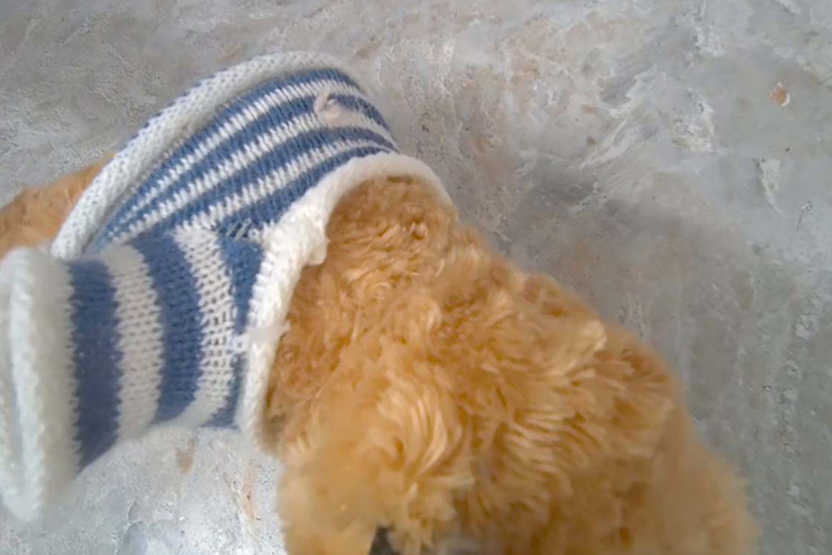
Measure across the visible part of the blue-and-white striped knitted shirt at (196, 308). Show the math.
Real span ~ 6.6 cm
Opposite edges: (86, 191), (267, 384)
Span in the image = sqrt((267 - 86)**2 + (384 - 191)**2) = 265 px
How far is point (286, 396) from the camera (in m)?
0.114
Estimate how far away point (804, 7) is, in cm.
25.0
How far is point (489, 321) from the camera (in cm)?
10.7
